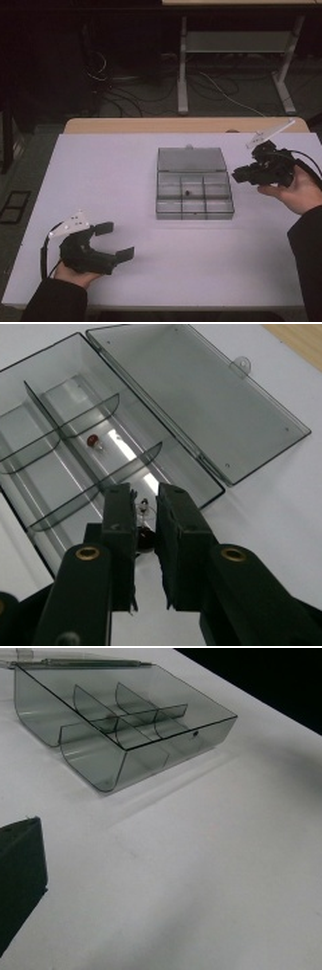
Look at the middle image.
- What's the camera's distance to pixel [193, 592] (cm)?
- Approximately 7.5 cm.
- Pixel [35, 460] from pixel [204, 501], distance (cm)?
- About 14.5 cm.
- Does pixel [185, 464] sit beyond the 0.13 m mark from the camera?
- Yes.
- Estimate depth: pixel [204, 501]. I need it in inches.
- About 9.3 in from the camera.
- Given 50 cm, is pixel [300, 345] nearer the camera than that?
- Yes.
